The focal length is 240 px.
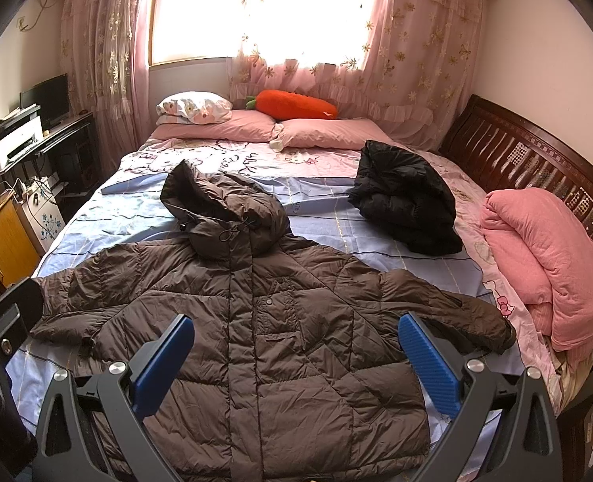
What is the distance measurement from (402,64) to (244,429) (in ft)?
5.92

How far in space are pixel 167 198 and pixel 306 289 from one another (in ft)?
1.46

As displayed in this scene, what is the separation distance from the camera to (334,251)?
0.57 meters

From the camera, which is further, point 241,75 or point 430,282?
point 241,75

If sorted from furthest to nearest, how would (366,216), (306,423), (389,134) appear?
(389,134), (366,216), (306,423)

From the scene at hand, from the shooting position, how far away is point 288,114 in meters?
1.26

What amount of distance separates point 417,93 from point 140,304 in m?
1.78

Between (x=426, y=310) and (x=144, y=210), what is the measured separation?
79.9cm

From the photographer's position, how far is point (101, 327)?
13.21 inches

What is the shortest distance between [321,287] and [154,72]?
166.7 cm

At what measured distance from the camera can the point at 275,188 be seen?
80.2cm

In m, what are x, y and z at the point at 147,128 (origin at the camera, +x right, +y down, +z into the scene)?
(-1.018, -0.774, 1.324)

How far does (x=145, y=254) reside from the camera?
472mm

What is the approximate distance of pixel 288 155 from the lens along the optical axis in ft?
3.48

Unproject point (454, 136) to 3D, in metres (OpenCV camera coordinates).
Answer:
(1.163, -0.785, 1.418)

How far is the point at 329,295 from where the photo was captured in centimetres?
46.8

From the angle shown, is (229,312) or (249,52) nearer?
(229,312)

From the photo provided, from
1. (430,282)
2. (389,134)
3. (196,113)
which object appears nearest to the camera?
(430,282)

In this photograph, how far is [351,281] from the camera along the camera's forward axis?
50.7 centimetres

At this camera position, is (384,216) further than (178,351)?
Yes

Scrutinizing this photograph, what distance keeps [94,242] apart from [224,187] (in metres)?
0.42

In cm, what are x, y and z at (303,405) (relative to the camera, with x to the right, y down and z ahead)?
(1.0, 25.1, 31.3)

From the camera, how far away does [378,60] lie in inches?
45.07
